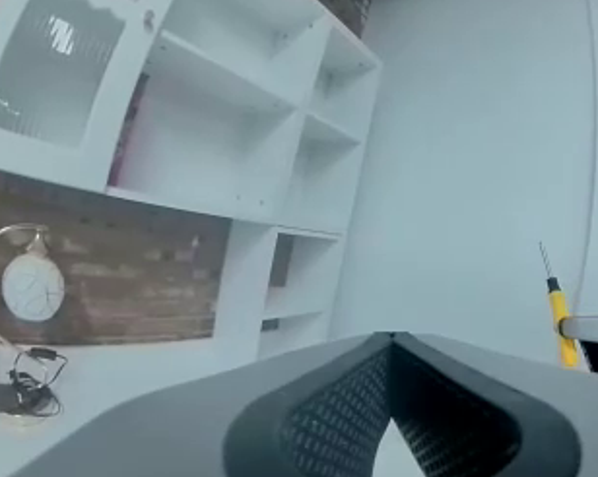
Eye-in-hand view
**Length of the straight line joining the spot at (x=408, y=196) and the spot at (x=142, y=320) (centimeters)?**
100 cm

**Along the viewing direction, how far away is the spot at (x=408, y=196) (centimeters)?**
102 cm

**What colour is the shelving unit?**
The shelving unit is white.

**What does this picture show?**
A gripper's view of a tilted room scene with a mostly empty white shelving unit, a pale wall, a round white lamp-like object, some dark cables, and a yellow and black tool with a thin metal shaft at the right.

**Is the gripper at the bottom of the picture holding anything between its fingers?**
No, nothing can be seen between its fingers.

